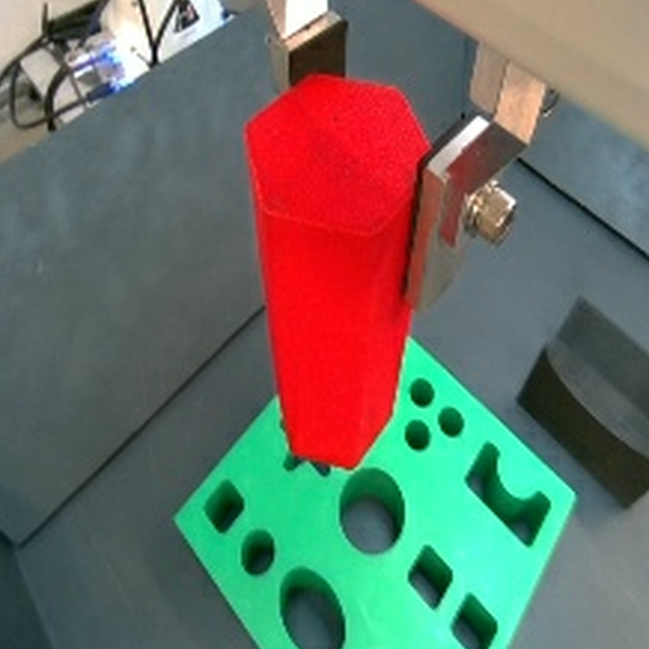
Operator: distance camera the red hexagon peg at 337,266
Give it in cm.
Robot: 11.8 centimetres
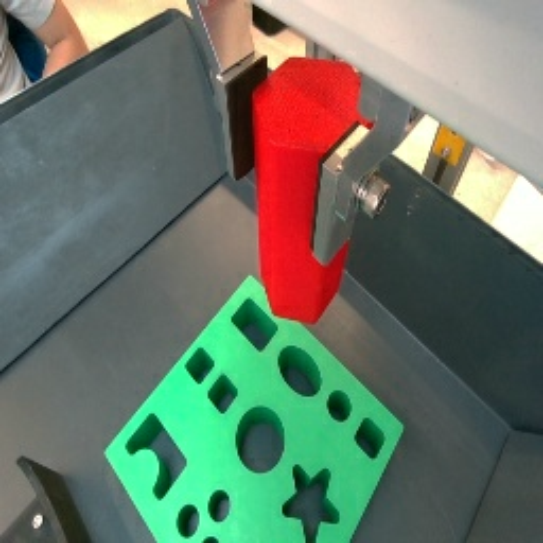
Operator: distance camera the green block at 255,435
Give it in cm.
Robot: 39.8 centimetres
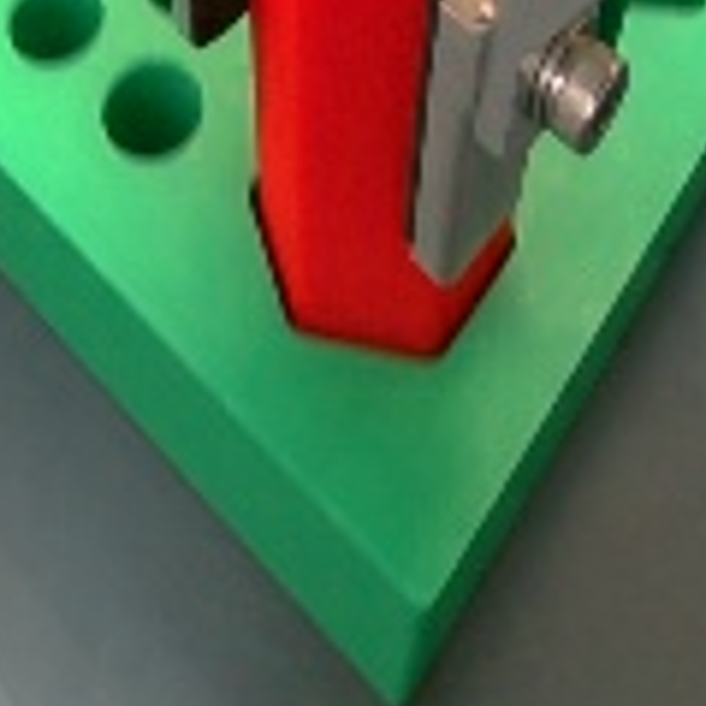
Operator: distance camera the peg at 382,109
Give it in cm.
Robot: 13.5 centimetres
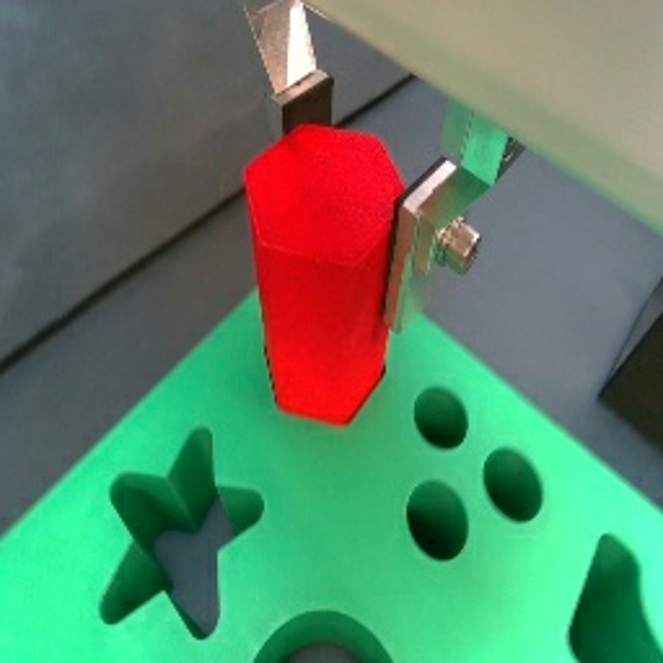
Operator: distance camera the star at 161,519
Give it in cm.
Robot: 18.0 centimetres
